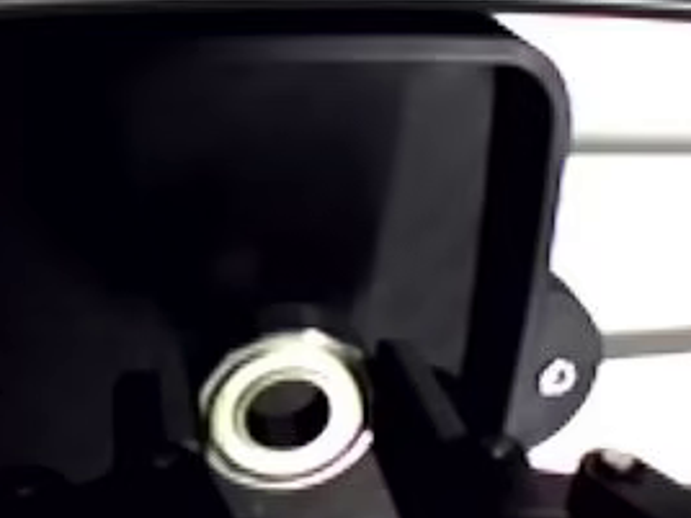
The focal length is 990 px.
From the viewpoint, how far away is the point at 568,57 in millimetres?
189

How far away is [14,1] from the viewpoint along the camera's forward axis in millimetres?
160

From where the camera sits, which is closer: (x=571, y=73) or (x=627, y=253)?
(x=571, y=73)

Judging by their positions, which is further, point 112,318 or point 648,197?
point 648,197

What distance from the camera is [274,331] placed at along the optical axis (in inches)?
6.85

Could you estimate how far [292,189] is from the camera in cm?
17.8

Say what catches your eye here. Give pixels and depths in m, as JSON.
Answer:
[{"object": "bearing", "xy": [228, 418], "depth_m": 0.176}]

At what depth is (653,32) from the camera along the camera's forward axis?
19.1cm

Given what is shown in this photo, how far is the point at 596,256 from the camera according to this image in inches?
8.31

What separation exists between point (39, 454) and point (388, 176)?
9.0cm

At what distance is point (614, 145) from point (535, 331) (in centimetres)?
4.2

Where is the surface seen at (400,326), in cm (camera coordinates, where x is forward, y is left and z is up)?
(19.8, -1.1, -1.3)

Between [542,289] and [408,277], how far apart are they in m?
0.027

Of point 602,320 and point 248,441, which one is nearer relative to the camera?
point 248,441

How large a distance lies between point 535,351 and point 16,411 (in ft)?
0.347

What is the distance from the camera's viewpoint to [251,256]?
182 mm

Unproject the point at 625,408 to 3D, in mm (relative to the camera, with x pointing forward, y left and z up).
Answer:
(233, -69, -35)

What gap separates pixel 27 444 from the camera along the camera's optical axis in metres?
0.191
